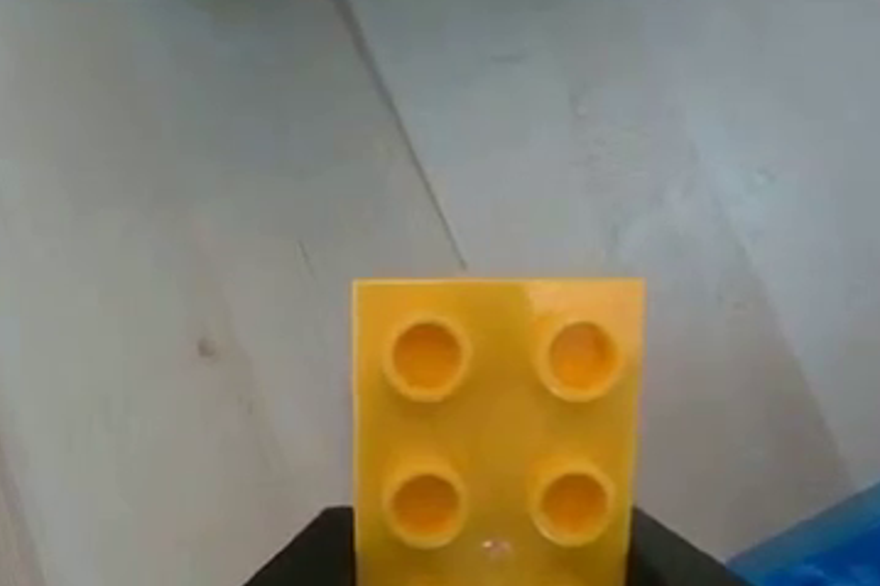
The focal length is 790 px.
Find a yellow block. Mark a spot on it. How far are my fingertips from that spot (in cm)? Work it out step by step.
Where the fingertips would meet: at (461, 547), depth: about 10.9 cm
Yellow block: at (496, 381), depth: about 8.5 cm
Forward = object depth - fingertip depth = 8.5 - 10.9 = -2.4 cm
Right of the fingertips: about 0.2 cm
Down from the fingertips: about -2.2 cm
Straight-line distance = sqrt(forward^2 + right^2 + down^2) = sqrt((-2.4)^2 + 0.2^2 + (-2.2)^2) = 3.3 cm
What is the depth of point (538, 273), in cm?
13.5
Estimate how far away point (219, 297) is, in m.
0.145
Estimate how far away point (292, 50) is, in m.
0.145
